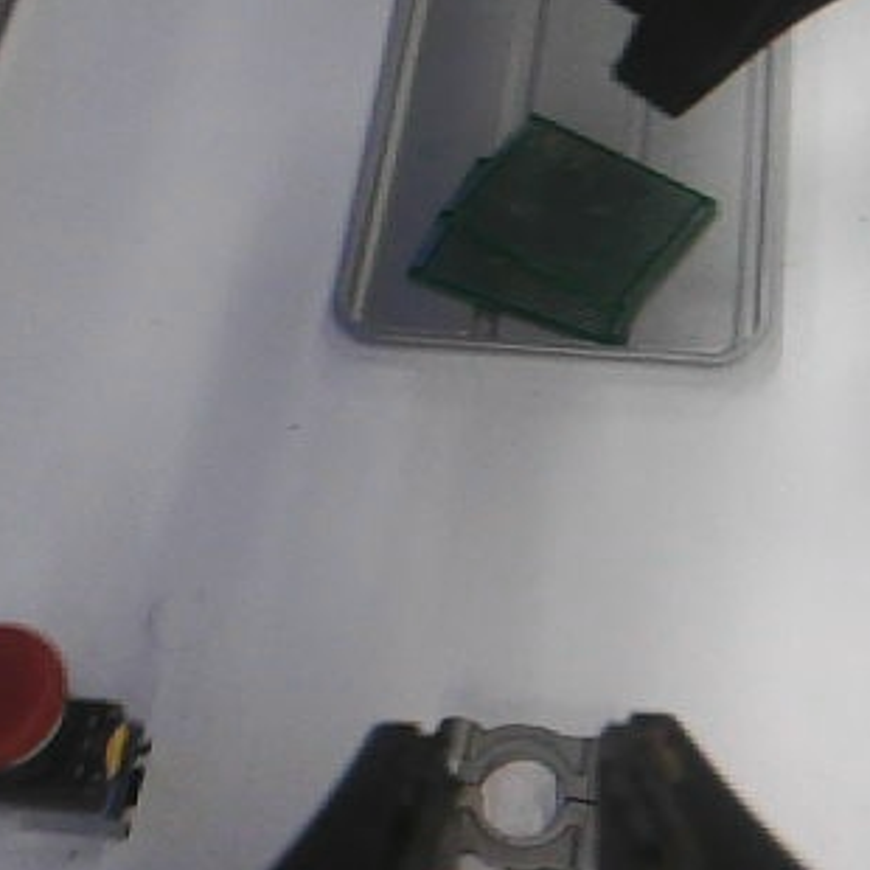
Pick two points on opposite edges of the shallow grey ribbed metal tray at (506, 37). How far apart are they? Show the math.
Actual size ≈ 15.0 cm
Edges: (376, 105), (785, 133)
Size in the image = √((785 − 376)² + (133 − 105)²) = 410 px
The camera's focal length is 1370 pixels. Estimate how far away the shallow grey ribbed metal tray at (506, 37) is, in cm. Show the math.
Depth = focal length × actual size ÷ size in the image = 1370 × 15.0 ÷ 410 = 50.1 cm
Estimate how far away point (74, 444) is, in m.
0.458
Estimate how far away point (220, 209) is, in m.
0.504
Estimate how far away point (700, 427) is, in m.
0.443
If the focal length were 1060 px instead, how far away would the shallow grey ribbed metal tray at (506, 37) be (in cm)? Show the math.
Depth = focal length × actual size ÷ size in the image = 1060 × 15.0 ÷ 410 = 38.8 cm
